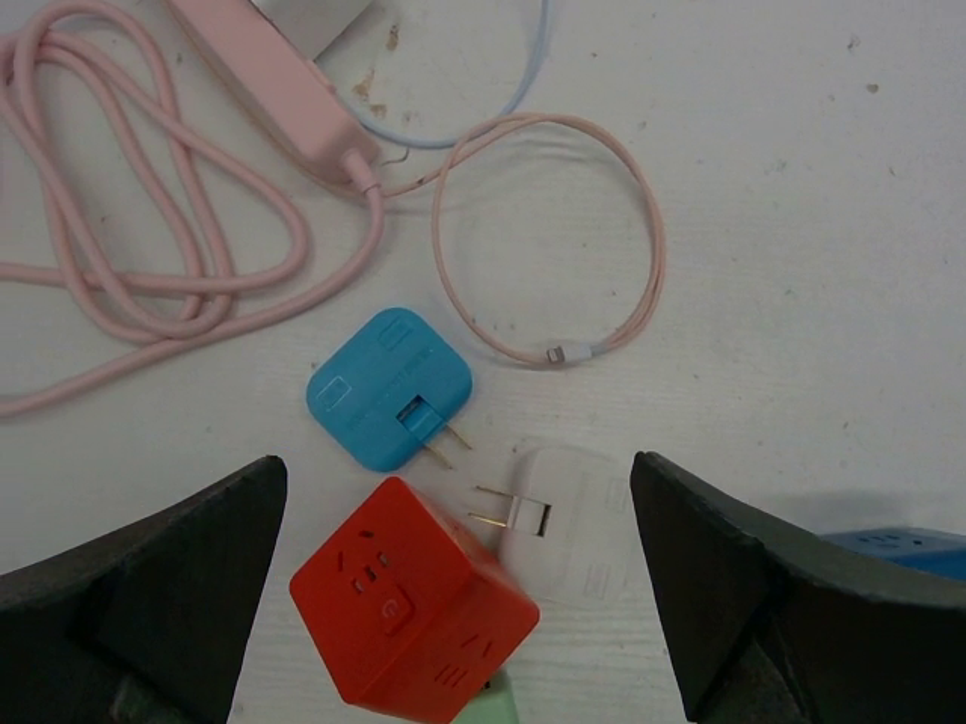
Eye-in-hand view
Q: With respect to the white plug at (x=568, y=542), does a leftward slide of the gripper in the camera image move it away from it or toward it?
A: away from it
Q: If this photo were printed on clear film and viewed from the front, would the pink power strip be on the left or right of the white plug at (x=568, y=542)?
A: left
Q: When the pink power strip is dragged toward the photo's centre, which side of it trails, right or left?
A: left
